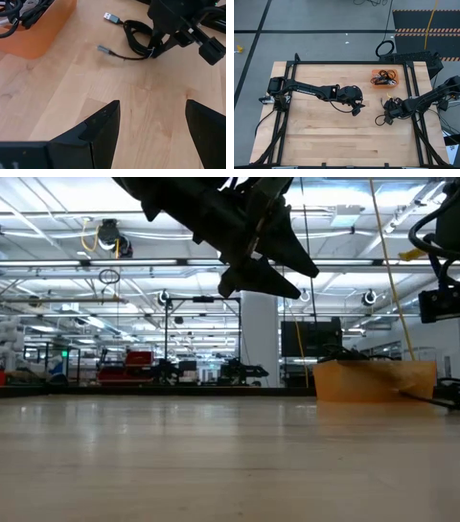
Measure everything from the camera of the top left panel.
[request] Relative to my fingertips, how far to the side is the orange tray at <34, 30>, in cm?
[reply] 14.5 to the left
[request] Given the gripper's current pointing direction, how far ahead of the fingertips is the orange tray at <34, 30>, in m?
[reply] 0.124
